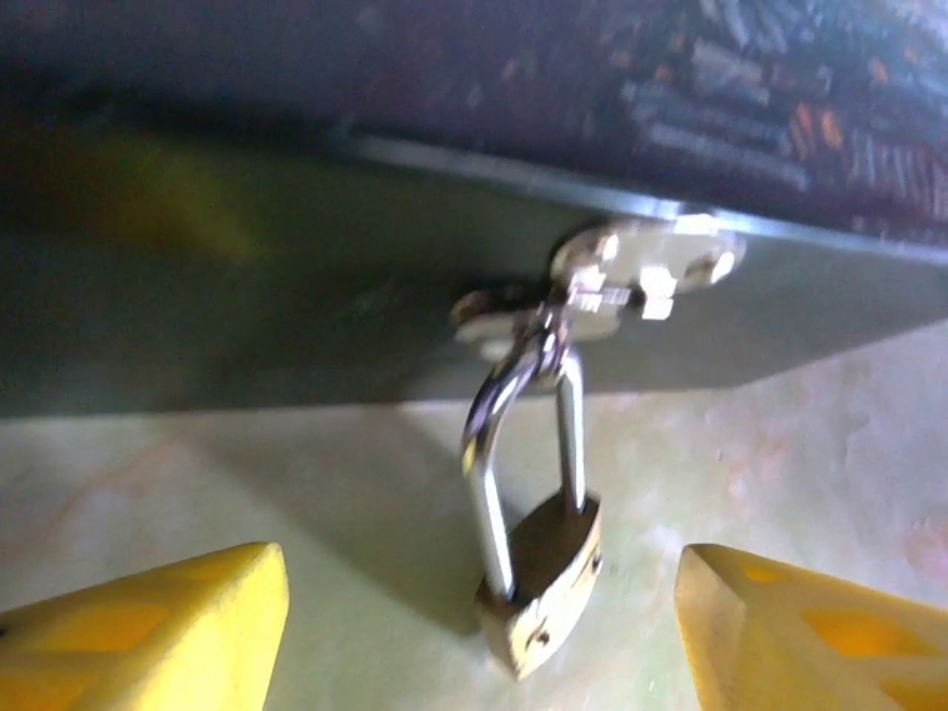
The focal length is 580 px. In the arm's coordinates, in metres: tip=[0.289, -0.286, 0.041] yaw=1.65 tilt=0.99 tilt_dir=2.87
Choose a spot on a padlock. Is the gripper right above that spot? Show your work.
Padlock: pixel (544, 575)
Where the gripper would land: (480, 537)
Error right in the picture ≈ 0.014 m
Error up in the picture ≈ -0.006 m
Picture right, in the arm's axes = (cos(yaw), sin(yaw)) = (cos(1.65), sin(1.65)) = (-0.079, 0.997)
Picture up, in the arm's axes = (-sin(yaw), cos(yaw)) = (-0.997, -0.079)
Move = error right · picture right + error up · picture up = 0.014 · (-0.079, 0.997) + (-0.006) · (-0.997, -0.079) = (0.005, 0.014) m
New position = tip + move = (0.289, -0.286) + (0.005, 0.014) = (0.294, -0.272) m
Distance to move = √(0.005² + 0.014²) = 0.015 m
Lined up (within 0.02 m)? 0.015 < 0.02, so yes
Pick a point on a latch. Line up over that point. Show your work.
Latch: pixel (622, 273)
Where the gripper would land: (480, 537)
Error right in the picture ≈ -0.009 m, ignoring height (the point only appears right of the landing spot because of the viewpoint)
Error up in the picture ≈ 0.022 m
Picture right, in the arm's axes = (cos(yaw), sin(yaw)) = (cos(1.65), sin(1.65)) = (-0.079, 0.997)
Picture up, in the arm's axes = (-sin(yaw), cos(yaw)) = (-0.997, -0.079)
Move = error right · picture right + error up · picture up = -0.009 · (-0.079, 0.997) + 0.022 · (-0.997, -0.079) = (-0.021, -0.011) m
New position = tip + move = (0.289, -0.286) + (-0.021, -0.011) = (0.268, -0.297) m
Distance to move = √((-0.021)² + (-0.011)²) = 0.024 m
Lined up already (within 0.02 m)? 0.024 ≥ 0.02, so no
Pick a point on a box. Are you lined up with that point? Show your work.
Box: pixel (224, 296)
Where the gripper would land: (480, 537)
Error right in the picture ≈ -0.046 m
Error up in the picture ≈ 0.019 m
Picture right, in the arm's axes = (cos(yaw), sin(yaw)) = (cos(1.65), sin(1.65)) = (-0.079, 0.997)
Picture up, in the arm's axes = (-sin(yaw), cos(yaw)) = (-0.997, -0.079)
Move = error right · picture right + error up · picture up = -0.046 · (-0.079, 0.997) + 0.019 · (-0.997, -0.079) = (-0.015, -0.047) m
New position = tip + move = (0.289, -0.286) + (-0.015, -0.047) = (0.274, -0.333) m
Distance to move = √((-0.015)² + (-0.047)²) = 0.049 m
Lined up (within 0.02 m)? 0.049 ≥ 0.02, so no
